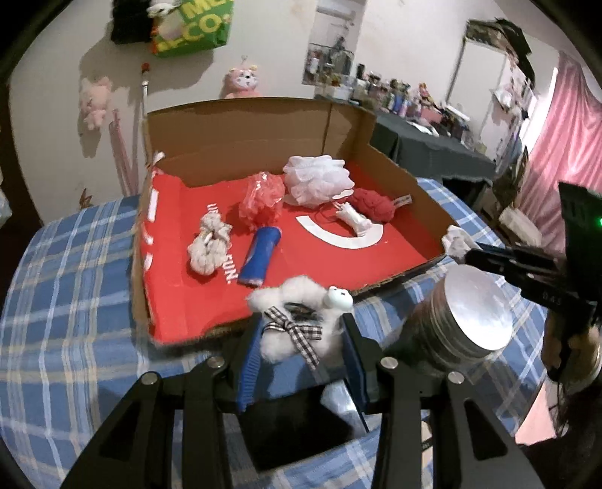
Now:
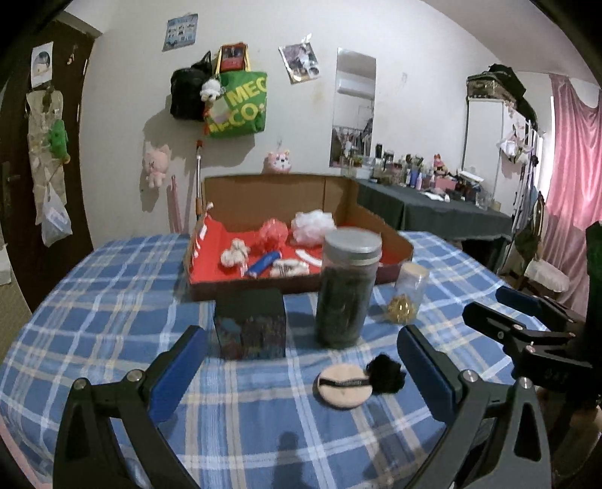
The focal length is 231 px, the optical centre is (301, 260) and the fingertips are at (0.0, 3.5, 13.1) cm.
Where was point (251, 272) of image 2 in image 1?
[246, 277]
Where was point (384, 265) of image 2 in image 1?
[427, 259]
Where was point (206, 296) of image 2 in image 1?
[187, 348]
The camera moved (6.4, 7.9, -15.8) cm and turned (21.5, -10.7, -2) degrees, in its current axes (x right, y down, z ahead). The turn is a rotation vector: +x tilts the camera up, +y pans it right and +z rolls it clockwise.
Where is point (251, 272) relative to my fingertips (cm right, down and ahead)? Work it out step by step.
Same point in image 1: (246, 277)
Lens distortion: small
With the camera's turn undone = (246, 277) rotated by (-21.5, 10.7, 2) degrees = (285, 368)
Shift in y = 368 - 272 = 96 px
Pixels from centre = 368 - 260 = 108 px
Depth = (focal length * move down - pixels from centre * move ahead) / shift = (231 * 7.9 - 108 * (-15.8)) / 96 = (1824.9 - (-1706.4)) / 96 = 3531.3 / 96 = 36.8 cm
Right of the camera: about -8.1 cm
Down from the camera: about 1.8 cm
Offset = (right, down, depth) - fingertips = (-8.1, 1.8, 36.8) - (0.0, 3.5, 13.1) = (-8.1, -1.7, 23.7) cm
If I closed now, would that point be between the fingertips? no
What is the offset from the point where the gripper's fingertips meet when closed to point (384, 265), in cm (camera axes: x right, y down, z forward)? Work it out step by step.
Same point in image 1: (427, 259)
Lens distortion: too large to triangulate
Estimated depth: about 35.0 cm
Right of the camera: about 13.1 cm
Down from the camera: about 0.8 cm
Offset = (right, down, depth) - fingertips = (13.1, 0.8, 35.0) - (0.0, 3.5, 13.1) = (13.1, -2.7, 21.9) cm
If I closed now, would that point be between the fingertips? no
